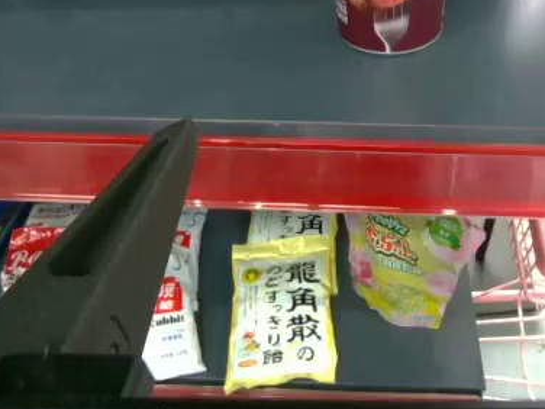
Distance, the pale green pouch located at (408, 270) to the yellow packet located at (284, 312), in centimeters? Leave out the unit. 16.5
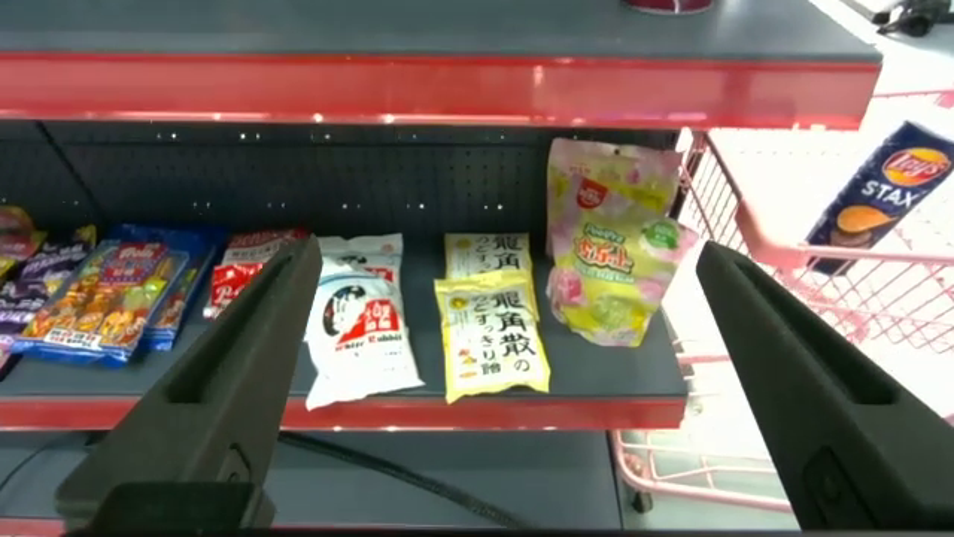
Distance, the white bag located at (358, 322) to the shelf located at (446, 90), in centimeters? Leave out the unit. 37.0
